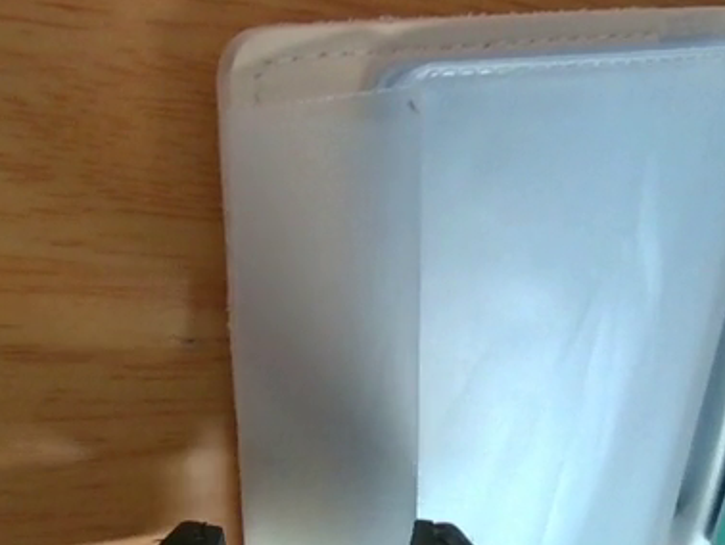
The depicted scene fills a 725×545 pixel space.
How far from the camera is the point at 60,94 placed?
7.4 cm

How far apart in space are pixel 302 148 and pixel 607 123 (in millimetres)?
40

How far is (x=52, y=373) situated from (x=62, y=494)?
1.7cm

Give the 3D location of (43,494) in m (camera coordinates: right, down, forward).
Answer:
(-0.040, 0.028, 0.090)

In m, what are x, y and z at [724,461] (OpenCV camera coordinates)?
(0.062, 0.033, 0.131)

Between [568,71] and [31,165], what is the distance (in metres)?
0.06

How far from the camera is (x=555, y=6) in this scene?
0.10 meters

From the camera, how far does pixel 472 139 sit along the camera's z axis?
0.09 metres

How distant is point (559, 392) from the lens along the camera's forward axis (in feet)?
0.36

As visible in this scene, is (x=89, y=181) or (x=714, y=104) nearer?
(x=89, y=181)

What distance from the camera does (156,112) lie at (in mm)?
79

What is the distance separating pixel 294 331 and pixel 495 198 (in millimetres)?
29

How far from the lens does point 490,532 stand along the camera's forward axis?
4.48 inches

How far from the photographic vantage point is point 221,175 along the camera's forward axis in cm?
8.1

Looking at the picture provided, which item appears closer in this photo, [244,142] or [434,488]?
[244,142]

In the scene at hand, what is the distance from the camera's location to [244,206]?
8.1 cm

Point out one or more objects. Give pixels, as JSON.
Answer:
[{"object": "outermost clear sleeve", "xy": [323, 421]}]
